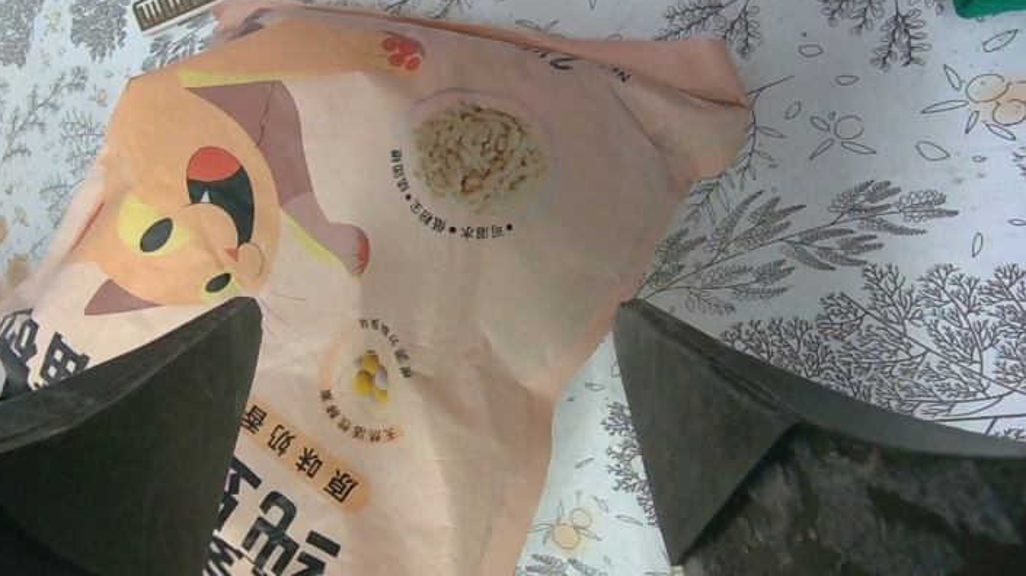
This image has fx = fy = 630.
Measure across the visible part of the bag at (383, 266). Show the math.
Physical size ~ 17.2 cm
Endpoints: (111, 122), (577, 370)
Size in the image = sqrt((577 - 111)**2 + (370 - 122)**2) = 528 px
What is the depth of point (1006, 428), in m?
0.191
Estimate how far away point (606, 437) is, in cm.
24.9
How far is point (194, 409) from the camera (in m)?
0.110
